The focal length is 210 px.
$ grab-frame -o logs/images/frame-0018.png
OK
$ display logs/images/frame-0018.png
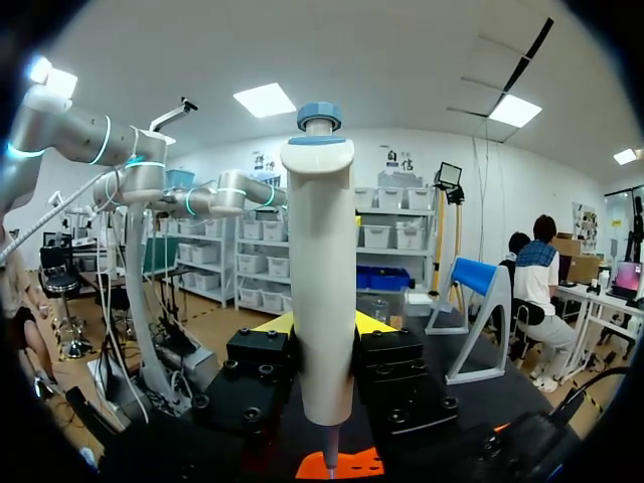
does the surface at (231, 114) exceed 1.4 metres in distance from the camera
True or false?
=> True.
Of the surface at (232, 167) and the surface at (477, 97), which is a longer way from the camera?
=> The surface at (232, 167).
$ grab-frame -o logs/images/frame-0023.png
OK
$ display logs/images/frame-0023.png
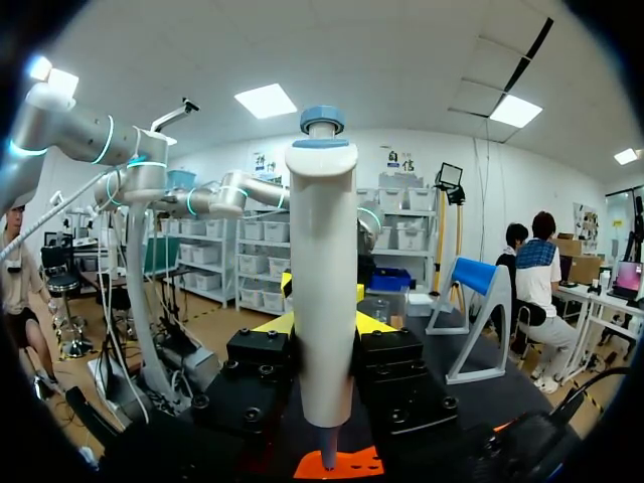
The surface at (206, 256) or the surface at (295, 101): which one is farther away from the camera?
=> The surface at (206, 256).
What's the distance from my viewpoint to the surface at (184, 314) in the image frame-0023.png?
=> 2.09 metres.
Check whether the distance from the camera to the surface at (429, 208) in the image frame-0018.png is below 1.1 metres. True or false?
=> False.
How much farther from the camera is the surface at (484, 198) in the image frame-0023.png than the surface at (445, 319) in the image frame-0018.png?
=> 1.60 metres.
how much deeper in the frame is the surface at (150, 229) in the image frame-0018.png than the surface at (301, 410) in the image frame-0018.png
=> 2.72 metres.
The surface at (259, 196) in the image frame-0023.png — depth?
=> 0.85 metres.
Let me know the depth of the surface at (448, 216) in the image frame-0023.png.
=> 2.42 metres.
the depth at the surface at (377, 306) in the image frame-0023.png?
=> 0.70 metres.
